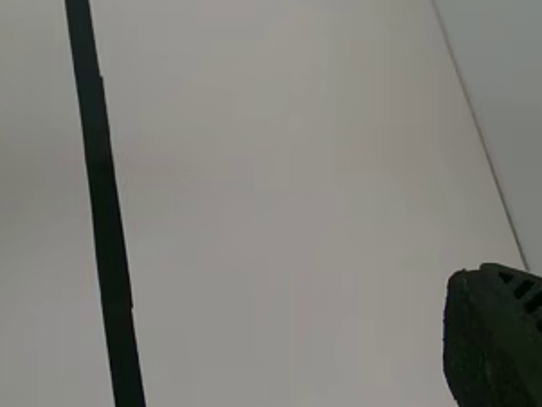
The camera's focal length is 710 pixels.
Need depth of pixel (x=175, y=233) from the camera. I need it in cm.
48.1
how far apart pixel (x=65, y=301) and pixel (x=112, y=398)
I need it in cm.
6.8
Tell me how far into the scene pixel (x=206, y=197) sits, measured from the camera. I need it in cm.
50.0
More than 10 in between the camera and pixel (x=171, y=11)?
yes
